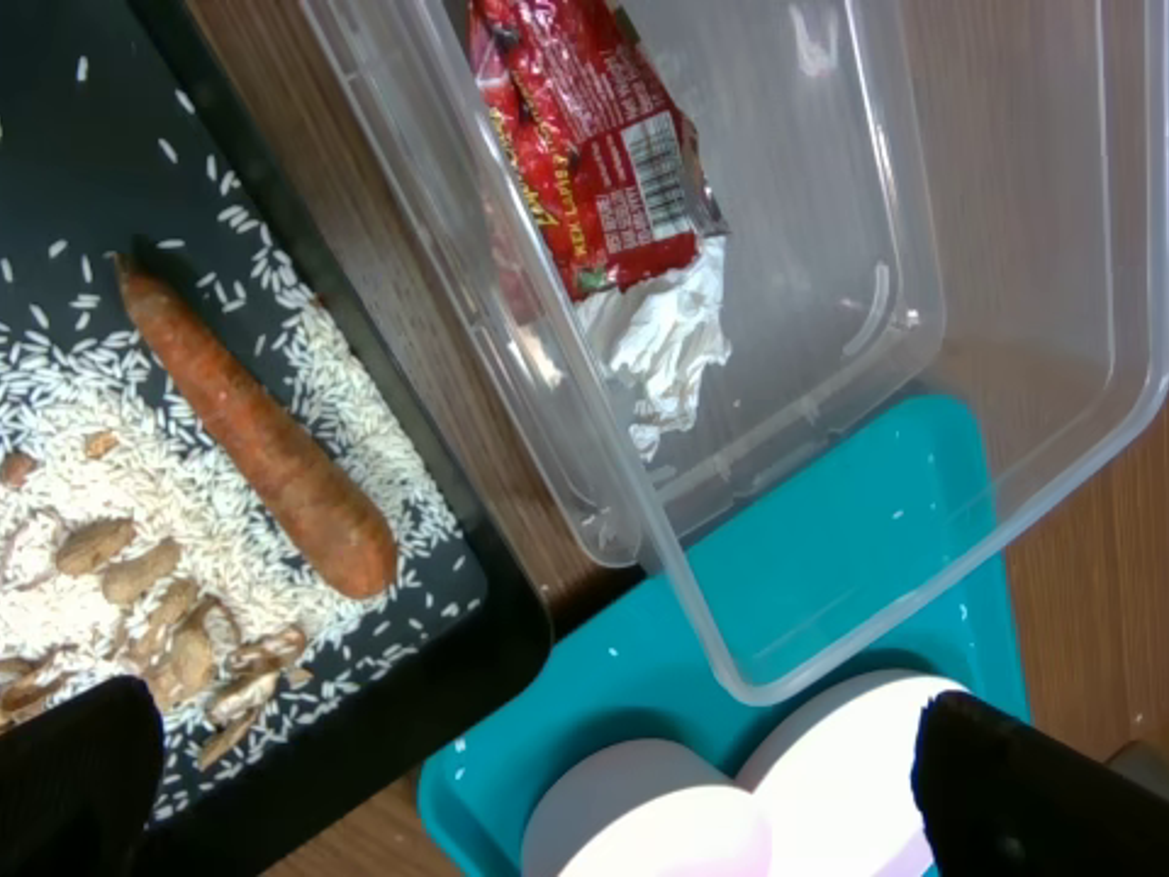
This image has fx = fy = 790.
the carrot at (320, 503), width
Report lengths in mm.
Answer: 21 millimeters.
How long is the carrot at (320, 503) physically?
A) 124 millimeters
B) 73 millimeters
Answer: A
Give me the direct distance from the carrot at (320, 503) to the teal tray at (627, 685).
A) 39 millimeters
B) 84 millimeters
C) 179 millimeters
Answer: C
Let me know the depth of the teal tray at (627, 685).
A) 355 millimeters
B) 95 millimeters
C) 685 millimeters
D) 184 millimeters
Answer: A
